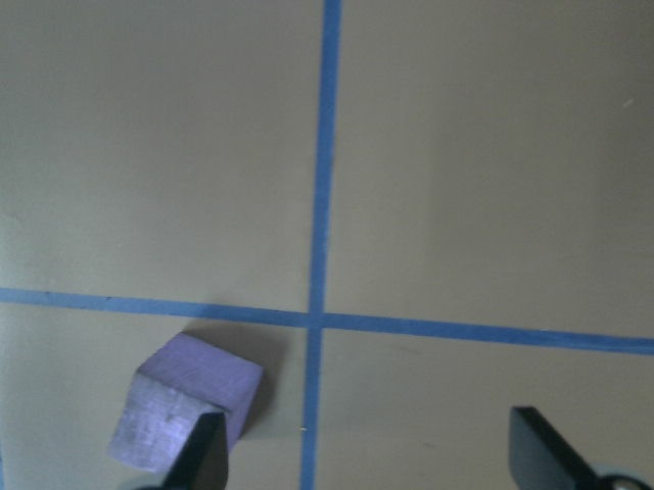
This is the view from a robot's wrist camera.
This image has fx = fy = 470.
What's the camera's distance to the point at (589, 321)?

about 10.9 inches

What's the camera depth reading for the point at (578, 22)?

about 10.0 inches

Which is nearer in depth, the point at (58, 303) or the point at (329, 38)?

the point at (329, 38)

How far from the point at (329, 38) is the point at (255, 87)?

about 2.1 inches

Need depth of the point at (569, 409) from the camera.

about 11.3 inches

distance camera the point at (255, 87)

about 11.3 inches

